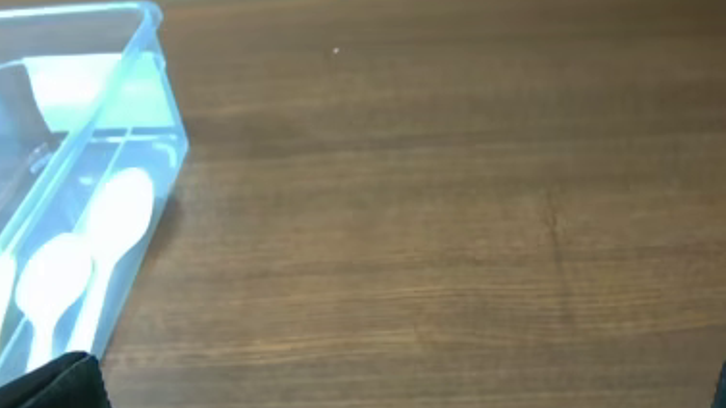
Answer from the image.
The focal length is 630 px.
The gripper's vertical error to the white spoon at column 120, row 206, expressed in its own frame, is 4.1 inches down.
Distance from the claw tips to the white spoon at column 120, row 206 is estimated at 12.3 inches.
